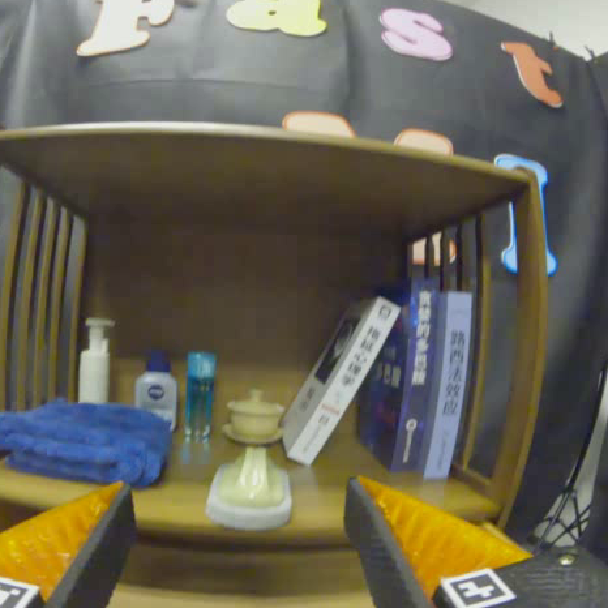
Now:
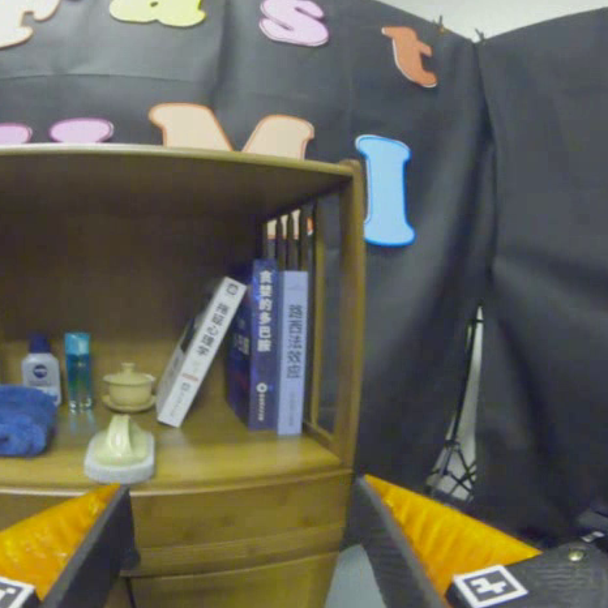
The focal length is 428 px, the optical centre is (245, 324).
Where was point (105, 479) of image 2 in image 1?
[228, 522]
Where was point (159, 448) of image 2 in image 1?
[294, 489]
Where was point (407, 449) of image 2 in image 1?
[531, 495]
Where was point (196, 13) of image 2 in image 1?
[317, 23]
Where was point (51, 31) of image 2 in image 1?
[169, 37]
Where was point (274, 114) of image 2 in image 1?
[411, 128]
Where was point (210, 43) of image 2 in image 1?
[336, 53]
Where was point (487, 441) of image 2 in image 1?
[605, 487]
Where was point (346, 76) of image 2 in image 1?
[476, 92]
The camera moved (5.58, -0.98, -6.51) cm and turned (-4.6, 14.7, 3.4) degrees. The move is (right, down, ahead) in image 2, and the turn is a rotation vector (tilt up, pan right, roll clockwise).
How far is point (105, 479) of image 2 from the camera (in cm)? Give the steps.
Same point in image 1: (228, 522)
Lens distortion: too large to triangulate
Depth ~ 39.2 cm
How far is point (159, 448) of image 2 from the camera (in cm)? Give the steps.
Same point in image 1: (294, 489)
Lens distortion: too large to triangulate
Depth ~ 51.6 cm
